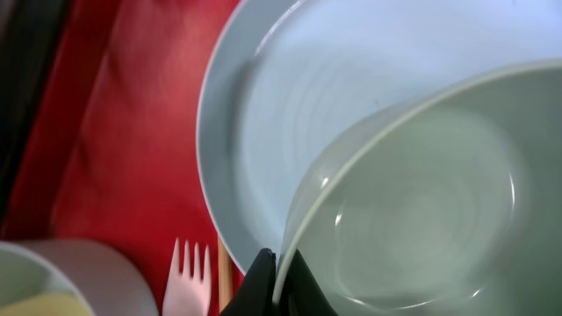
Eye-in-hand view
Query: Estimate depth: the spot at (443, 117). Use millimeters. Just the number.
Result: 116
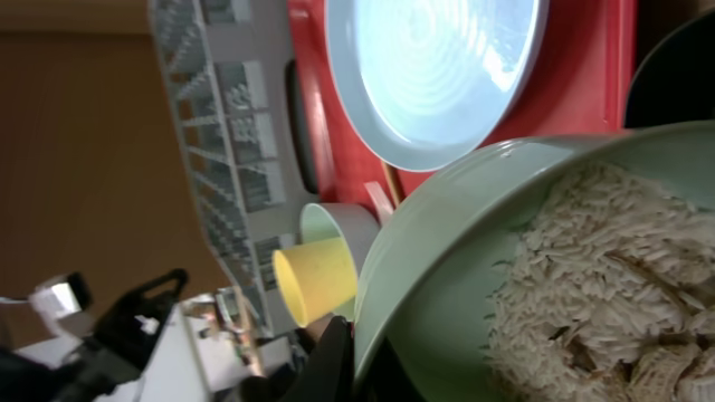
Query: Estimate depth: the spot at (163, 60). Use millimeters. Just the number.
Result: 694
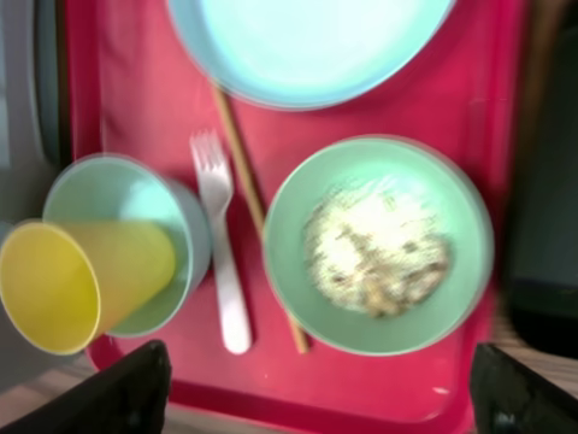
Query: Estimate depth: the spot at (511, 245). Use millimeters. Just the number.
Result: 224
